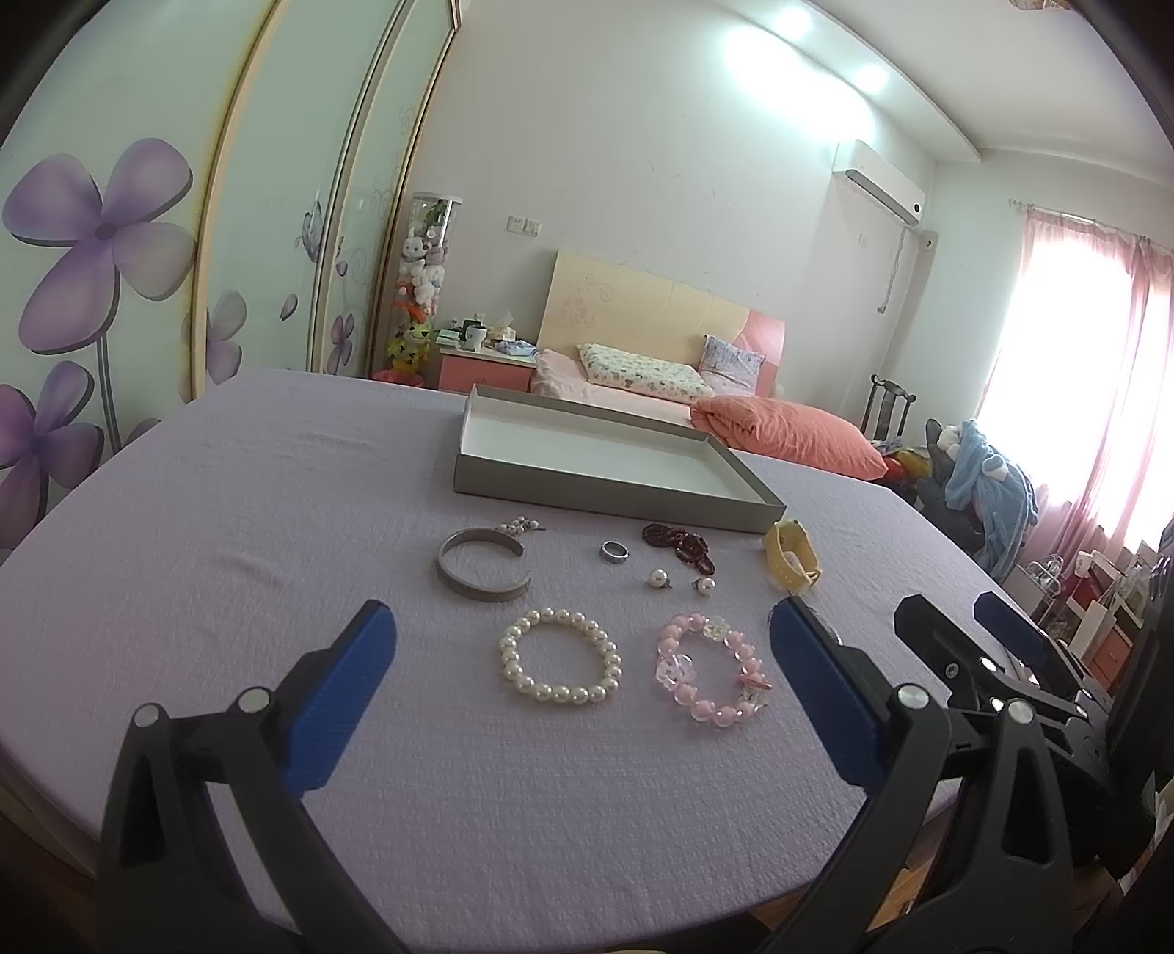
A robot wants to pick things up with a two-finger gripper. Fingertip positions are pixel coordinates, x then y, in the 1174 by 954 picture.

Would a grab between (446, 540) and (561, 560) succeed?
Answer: No

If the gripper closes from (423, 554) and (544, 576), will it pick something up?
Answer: Yes

